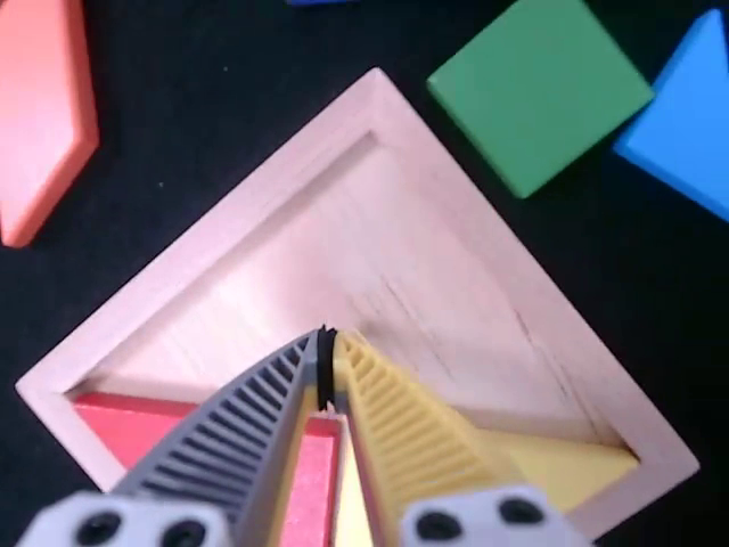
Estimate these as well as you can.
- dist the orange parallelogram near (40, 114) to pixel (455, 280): 11.4 cm.
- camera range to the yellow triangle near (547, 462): 13.7 cm.
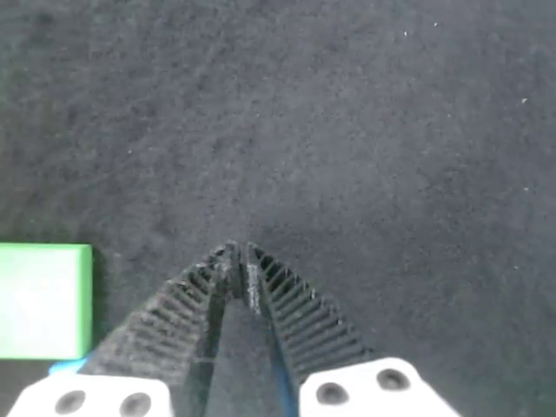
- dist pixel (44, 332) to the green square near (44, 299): 1.0 cm.
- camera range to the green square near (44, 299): 12.2 cm.
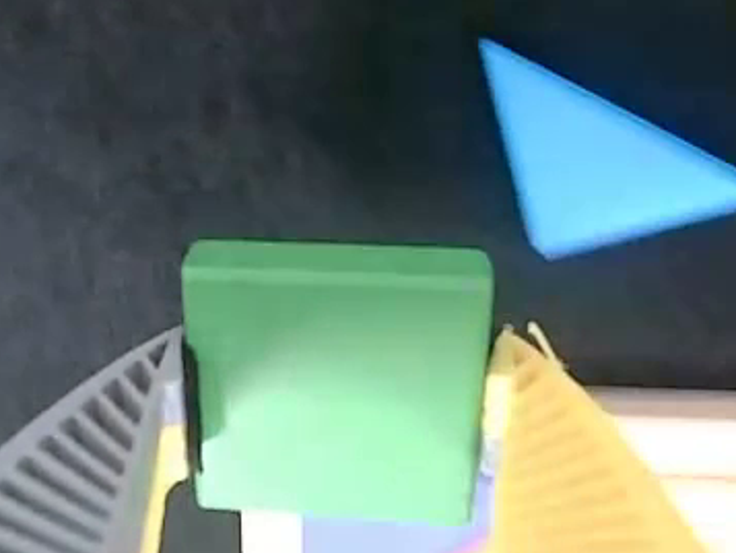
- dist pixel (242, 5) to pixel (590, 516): 8.8 cm.
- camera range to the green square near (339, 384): 12.2 cm.
